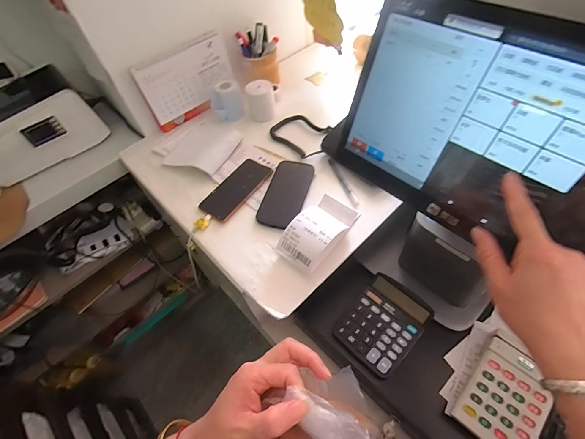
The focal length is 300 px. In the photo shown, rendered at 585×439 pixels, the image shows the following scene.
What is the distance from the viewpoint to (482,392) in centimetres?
44.2

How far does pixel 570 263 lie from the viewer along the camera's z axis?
23.8 cm

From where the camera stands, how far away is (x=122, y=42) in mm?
682

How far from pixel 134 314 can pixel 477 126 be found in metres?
1.313

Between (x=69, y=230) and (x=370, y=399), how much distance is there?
94.1 cm

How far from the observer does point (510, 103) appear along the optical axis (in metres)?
0.310

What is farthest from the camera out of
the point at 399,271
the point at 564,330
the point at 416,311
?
the point at 399,271

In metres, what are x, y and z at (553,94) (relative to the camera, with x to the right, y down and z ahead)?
(0.249, -0.119, 0.285)

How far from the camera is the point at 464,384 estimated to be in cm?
46.7

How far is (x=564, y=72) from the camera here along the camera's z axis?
27.5 cm

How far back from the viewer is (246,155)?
2.287 ft

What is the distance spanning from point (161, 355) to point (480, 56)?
1.532 m

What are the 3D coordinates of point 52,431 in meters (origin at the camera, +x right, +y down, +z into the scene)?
(-0.611, 0.538, 0.760)

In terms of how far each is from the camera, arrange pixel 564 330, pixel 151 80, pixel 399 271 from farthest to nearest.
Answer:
1. pixel 151 80
2. pixel 399 271
3. pixel 564 330

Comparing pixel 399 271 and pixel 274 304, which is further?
pixel 399 271

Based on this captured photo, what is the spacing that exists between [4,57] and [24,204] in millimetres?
402

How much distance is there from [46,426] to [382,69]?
42.72 inches

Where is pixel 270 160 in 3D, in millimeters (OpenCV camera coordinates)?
(-50, -136, 686)

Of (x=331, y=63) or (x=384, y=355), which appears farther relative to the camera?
(x=331, y=63)

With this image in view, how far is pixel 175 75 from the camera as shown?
28.48 inches

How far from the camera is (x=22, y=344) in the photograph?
3.112 ft

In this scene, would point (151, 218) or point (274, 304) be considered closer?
point (274, 304)

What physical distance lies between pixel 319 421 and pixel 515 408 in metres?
0.370
